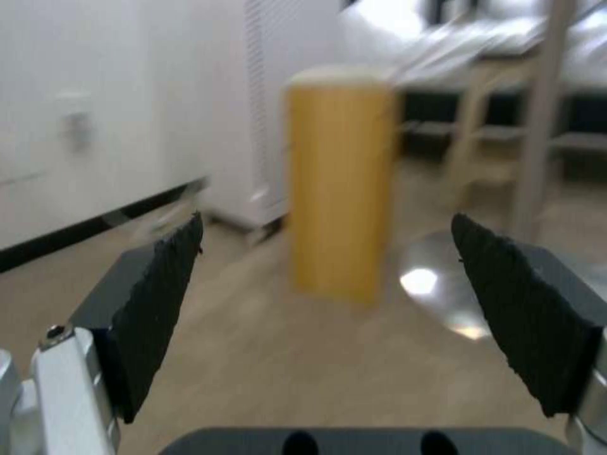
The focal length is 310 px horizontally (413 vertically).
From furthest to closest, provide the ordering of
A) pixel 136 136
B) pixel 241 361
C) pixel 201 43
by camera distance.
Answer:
pixel 136 136
pixel 201 43
pixel 241 361

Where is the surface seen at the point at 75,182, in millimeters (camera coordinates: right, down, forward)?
(-826, -117, 1102)

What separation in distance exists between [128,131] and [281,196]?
2.196 ft

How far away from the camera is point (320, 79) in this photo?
0.702 m

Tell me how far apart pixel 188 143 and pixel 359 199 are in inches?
41.12

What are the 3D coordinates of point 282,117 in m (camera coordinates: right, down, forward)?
(-0.074, -0.274, 1.041)

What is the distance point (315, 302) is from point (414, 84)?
1.396m

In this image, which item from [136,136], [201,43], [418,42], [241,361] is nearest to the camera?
[241,361]

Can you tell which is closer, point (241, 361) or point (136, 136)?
point (241, 361)

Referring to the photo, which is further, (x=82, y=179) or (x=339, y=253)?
(x=82, y=179)

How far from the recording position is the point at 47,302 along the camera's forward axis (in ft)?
2.657

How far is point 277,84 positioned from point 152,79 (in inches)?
24.63

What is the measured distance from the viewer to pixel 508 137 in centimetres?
143.5

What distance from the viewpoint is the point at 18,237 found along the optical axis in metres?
0.972

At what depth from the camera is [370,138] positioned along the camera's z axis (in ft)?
2.194

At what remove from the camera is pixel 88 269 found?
0.949m

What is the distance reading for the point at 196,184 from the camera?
153.4 centimetres

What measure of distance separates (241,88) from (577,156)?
2066 mm

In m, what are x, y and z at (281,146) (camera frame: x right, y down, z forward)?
(-0.078, -0.204, 1.063)

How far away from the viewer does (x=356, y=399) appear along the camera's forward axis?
0.563 meters

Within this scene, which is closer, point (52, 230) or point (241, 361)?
point (241, 361)

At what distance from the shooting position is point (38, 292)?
33.26 inches

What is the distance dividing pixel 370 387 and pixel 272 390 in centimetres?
18.7
